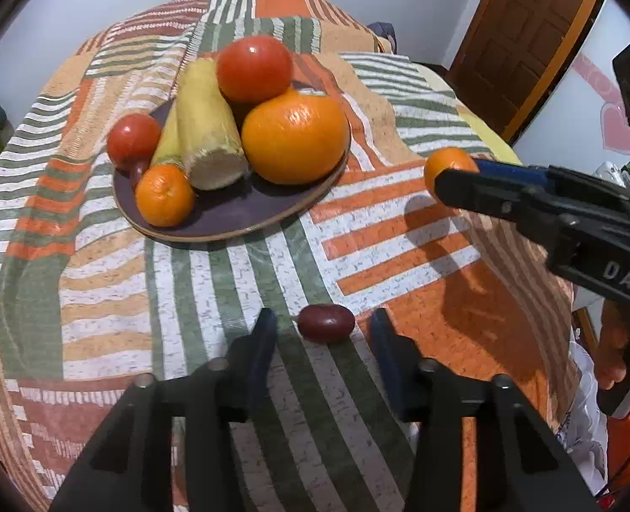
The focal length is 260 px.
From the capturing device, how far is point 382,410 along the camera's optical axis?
0.103m

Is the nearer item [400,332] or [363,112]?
[400,332]

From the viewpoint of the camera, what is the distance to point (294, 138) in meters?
0.128

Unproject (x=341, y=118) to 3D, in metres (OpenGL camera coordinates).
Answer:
(0.015, 0.081, -0.138)

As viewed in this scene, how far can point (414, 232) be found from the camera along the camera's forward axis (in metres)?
0.159

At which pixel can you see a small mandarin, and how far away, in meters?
(165, 194), 0.123 meters

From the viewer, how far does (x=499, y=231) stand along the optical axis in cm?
18.0

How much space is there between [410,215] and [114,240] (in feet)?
0.668

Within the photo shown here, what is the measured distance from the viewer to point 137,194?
4.77 inches

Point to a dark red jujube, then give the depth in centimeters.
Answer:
(327, 322), 12.0 centimeters

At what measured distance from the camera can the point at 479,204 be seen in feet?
0.308

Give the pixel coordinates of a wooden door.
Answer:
(523, 40)

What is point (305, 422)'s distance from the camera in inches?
3.97

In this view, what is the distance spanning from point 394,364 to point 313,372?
0.159 feet

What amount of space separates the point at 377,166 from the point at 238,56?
0.432 ft

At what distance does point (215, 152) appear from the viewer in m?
0.122

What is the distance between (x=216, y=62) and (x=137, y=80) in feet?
0.818

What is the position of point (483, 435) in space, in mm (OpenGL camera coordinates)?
(50, -55, -52)

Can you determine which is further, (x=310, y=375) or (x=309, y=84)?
(x=309, y=84)

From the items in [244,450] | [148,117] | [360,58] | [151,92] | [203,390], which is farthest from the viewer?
[360,58]

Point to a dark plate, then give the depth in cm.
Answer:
(239, 220), 14.8 cm
